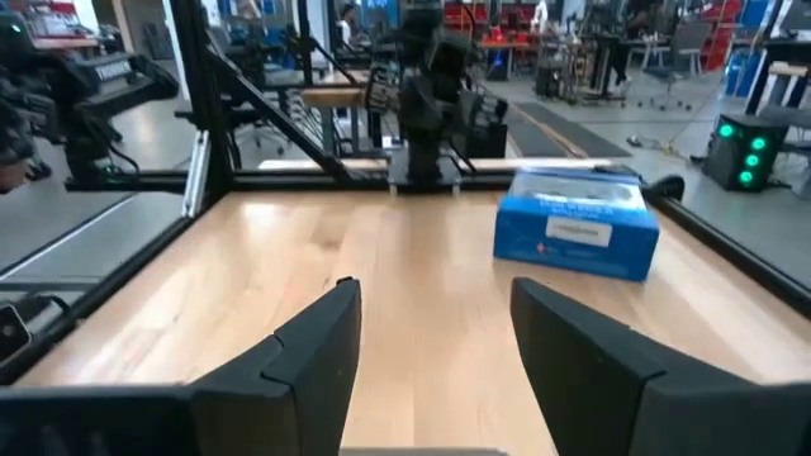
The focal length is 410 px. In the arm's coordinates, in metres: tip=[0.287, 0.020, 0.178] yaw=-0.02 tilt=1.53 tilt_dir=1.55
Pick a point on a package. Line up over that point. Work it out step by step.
Package: pixel (577, 227)
Going straight down, the gripper lands: below the image
Offset right in the image ≈ 0.179 m
Offset up in the image ≈ 0.324 m
Image right, in the arm's axes = (cos(yaw), sin(yaw)) = (cos(-0.02), sin(-0.02)) = (1.000, -0.020)
Image up, in the arm's axes = (-sin(yaw), cos(yaw)) = (0.020, 1.000)
Move = offset right × image right + offset up × image up = 0.179 × (1.000, -0.020) + 0.324 × (0.020, 1.000) = (0.185, 0.320) m
New position = tip + move = (0.287, 0.020) + (0.185, 0.320) = (0.472, 0.340) m
Length of the move = √(0.185² + 0.320²) = 0.370 m
Lined up before moving (within 0.02 m)? 0.370 ≥ 0.02, so no
